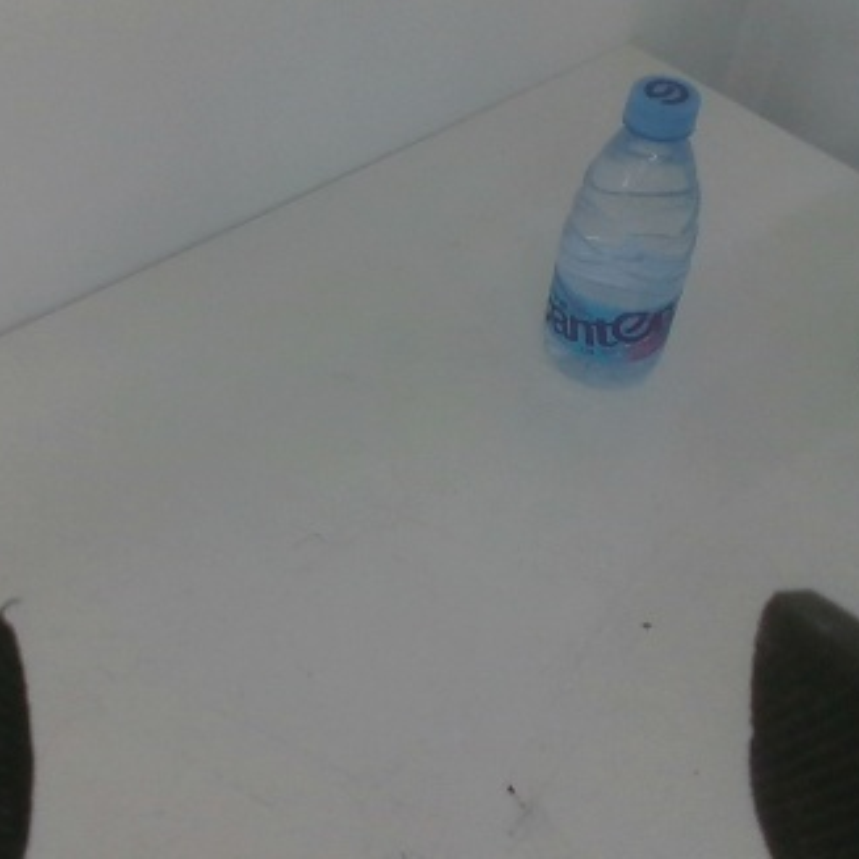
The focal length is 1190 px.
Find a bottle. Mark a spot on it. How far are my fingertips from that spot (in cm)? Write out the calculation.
Where the fingertips would meet: at (389, 696), depth ≈ 11.9 cm
Bottle: at (621, 266), depth ≈ 56.1 cm
Ahead = object depth − fingertip depth = 56.1 − 11.9 = 44.2 cm
Right of the fingertips ≈ 12.4 cm
Down from the fingertips ≈ -8.8 cm
Distance = √(ahead² + right² + down²) = √(44.2² + 12.4² + (-8.8)²) = 46.7 cm
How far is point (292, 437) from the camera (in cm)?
63.1
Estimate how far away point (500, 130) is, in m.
0.816
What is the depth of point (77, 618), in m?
0.553
